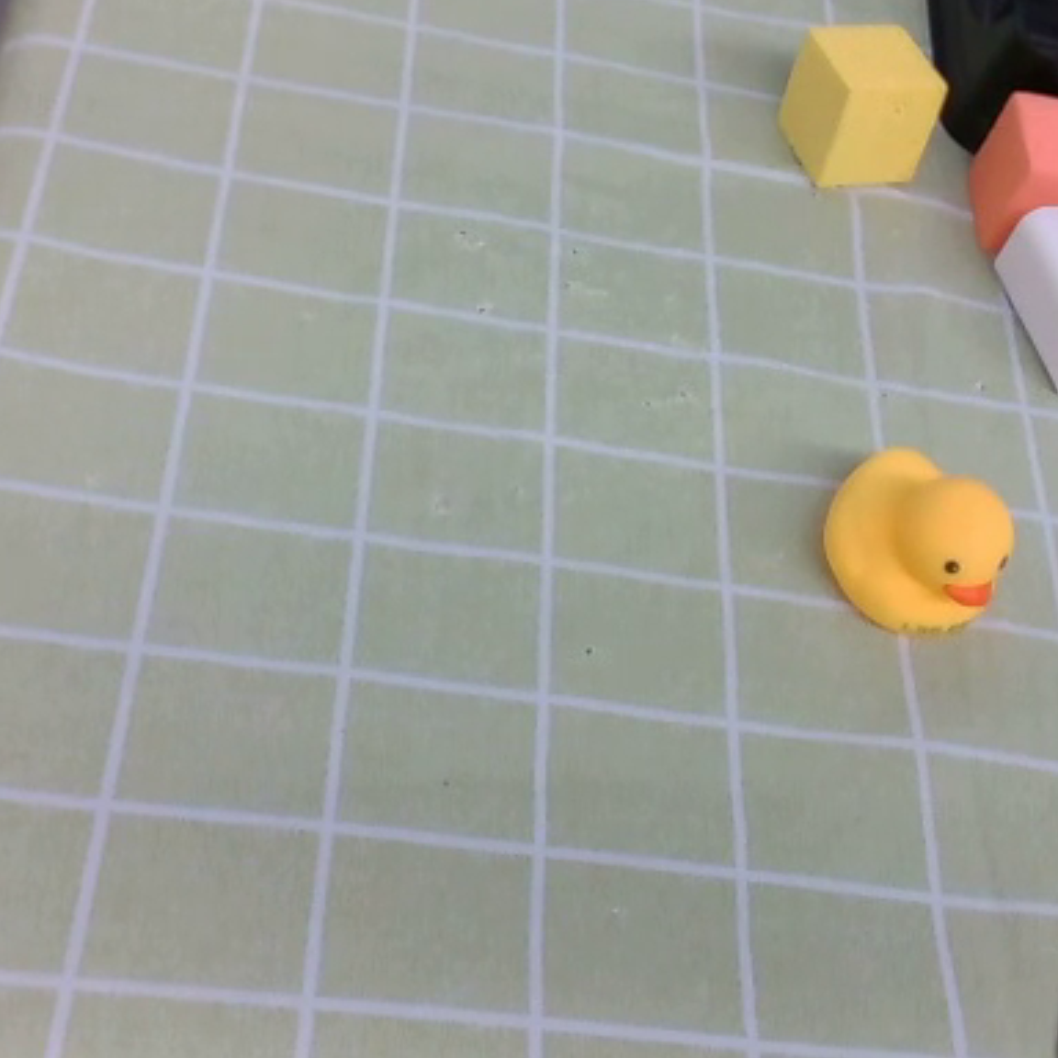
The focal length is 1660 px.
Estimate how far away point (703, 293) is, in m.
0.490
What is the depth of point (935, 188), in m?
0.543
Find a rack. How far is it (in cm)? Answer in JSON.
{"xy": [1053, 23], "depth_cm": 56.8}
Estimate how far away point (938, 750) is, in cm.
41.5
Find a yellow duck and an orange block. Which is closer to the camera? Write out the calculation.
Yellow duck: pixel (918, 541), depth ≈ 41.3 cm
Orange block: pixel (1053, 152), depth ≈ 51.4 cm
Compare the depths: 41.3 < 51.4
Closer to the camera: yellow duck
